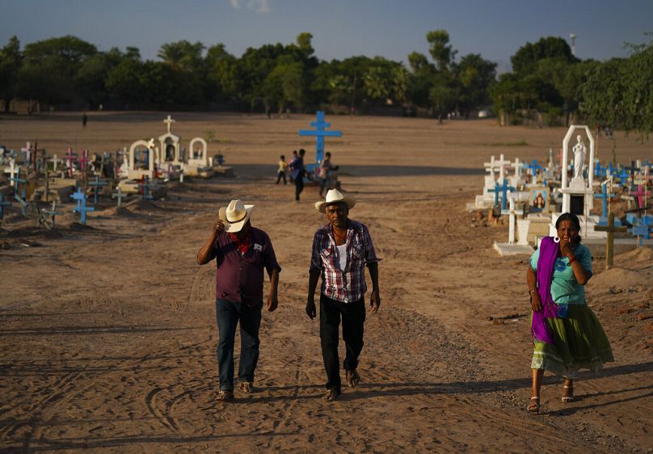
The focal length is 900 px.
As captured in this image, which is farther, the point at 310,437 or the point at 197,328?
the point at 197,328

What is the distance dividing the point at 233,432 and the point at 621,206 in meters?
17.1

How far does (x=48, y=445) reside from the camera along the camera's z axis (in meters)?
6.14

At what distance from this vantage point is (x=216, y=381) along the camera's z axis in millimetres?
7766

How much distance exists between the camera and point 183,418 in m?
6.77

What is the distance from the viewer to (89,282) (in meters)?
12.7

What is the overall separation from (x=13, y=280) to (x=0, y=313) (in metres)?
2.19

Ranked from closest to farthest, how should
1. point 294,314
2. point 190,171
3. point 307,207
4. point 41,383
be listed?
point 41,383
point 294,314
point 307,207
point 190,171

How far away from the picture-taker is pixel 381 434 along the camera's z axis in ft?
21.3

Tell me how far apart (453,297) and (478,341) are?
252 centimetres

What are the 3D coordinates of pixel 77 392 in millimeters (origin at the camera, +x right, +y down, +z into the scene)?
(-2026, 1351, 7348)

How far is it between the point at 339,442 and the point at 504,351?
3361 mm

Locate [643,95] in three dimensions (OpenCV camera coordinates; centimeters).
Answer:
(599, -247, 1702)

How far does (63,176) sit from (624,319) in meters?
19.9

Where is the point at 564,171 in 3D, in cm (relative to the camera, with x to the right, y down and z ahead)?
(425, -99, 1608)

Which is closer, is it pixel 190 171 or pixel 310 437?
pixel 310 437

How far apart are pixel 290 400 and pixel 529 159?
39.4m

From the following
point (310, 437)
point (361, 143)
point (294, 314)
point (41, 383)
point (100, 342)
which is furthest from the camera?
point (361, 143)

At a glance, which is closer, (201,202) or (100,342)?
(100,342)

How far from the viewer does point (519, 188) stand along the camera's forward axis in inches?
920

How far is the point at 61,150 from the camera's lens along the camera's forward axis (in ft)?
139

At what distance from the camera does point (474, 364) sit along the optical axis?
867 cm

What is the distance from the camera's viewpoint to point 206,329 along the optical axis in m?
9.90
